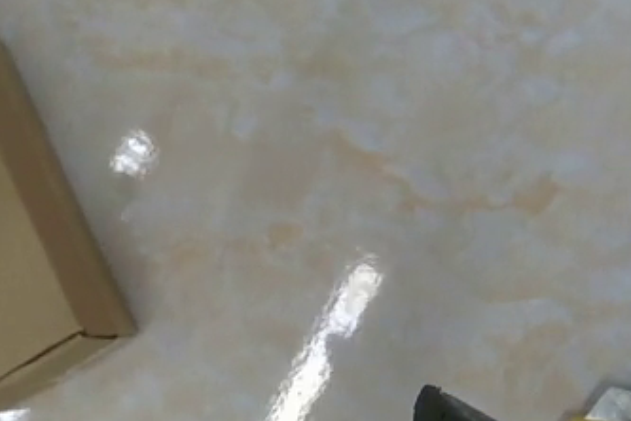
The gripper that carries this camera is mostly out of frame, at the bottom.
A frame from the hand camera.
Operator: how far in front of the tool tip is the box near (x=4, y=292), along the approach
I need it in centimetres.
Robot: I'd say 14.1cm.
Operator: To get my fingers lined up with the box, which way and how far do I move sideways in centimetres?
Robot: Best guess: 9.0cm to the left.
